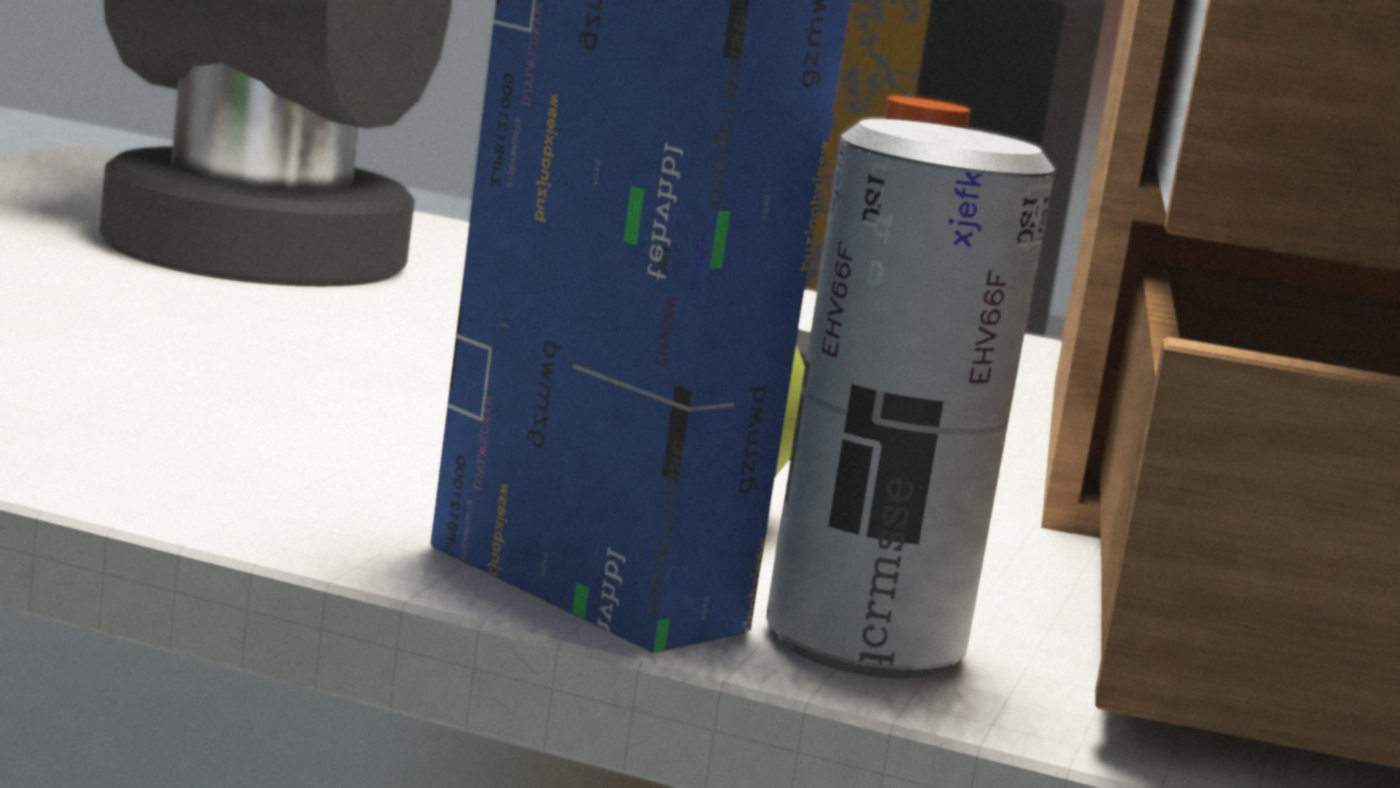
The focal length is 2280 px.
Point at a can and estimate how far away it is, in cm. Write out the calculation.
Pixel: (906, 395)
Edge pixels: (860, 674), (952, 127)
Apparent span = sqrt((952 - 860)^2 + (674 - 127)^2) = 555 px
Physical span ≈ 13.8 cm
Depth = focal length * physical span / apparent span = 2280 * 13.8 / 555 = 56.7 cm
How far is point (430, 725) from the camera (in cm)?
237.0
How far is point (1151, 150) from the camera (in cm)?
81.7
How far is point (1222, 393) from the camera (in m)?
0.518
